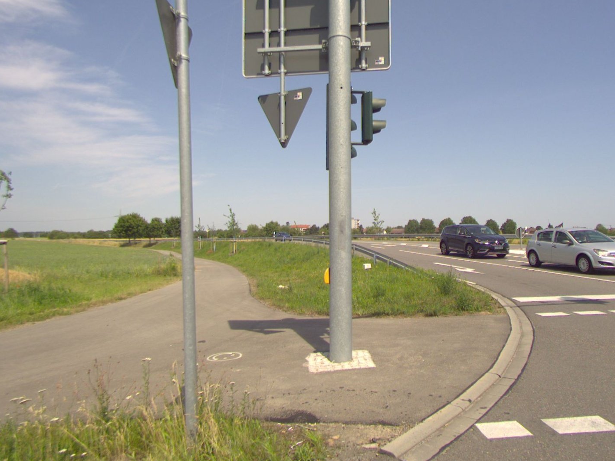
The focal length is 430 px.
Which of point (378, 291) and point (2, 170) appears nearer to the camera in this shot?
point (378, 291)

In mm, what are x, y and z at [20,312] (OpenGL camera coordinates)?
(-6367, -1749, -9941)

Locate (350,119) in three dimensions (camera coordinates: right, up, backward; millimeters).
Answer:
(534, 1303, -5210)

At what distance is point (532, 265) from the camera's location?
53.3ft

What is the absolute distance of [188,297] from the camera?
12122 mm

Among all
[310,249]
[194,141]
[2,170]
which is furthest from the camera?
[310,249]

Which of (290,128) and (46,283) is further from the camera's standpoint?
(46,283)

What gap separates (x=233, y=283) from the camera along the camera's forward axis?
1660 centimetres

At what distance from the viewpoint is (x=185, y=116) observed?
9.20 ft

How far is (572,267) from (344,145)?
531 inches

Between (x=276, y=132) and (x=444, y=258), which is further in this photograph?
(x=444, y=258)

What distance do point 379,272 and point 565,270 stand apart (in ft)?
20.6

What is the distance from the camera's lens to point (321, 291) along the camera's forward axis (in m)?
12.7

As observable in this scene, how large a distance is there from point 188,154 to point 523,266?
15.9 metres

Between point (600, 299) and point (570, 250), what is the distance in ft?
20.7

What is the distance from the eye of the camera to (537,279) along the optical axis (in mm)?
11944

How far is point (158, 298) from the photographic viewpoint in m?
12.2

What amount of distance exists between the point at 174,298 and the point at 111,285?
251 inches

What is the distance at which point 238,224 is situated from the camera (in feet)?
185

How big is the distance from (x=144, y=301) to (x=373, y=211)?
53702mm

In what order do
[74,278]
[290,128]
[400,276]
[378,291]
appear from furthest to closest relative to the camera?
[74,278]
[400,276]
[378,291]
[290,128]

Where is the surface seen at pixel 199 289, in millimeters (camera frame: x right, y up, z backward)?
(-3573, -1888, -14629)

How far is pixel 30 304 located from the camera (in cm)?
1050
